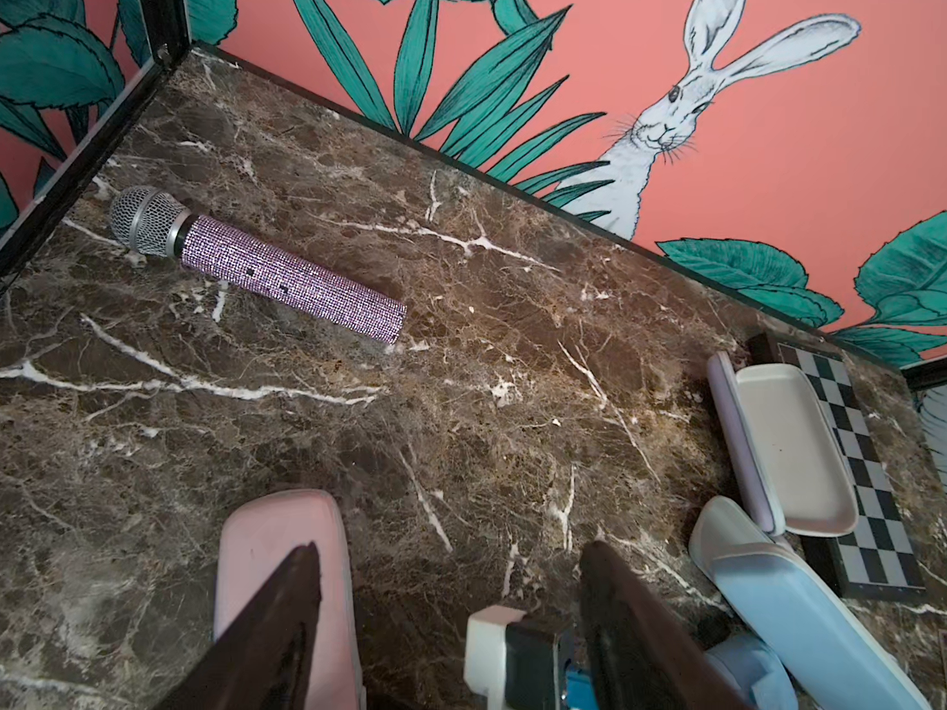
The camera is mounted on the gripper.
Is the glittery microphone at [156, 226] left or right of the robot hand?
left

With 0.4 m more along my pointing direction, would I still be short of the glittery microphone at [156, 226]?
no

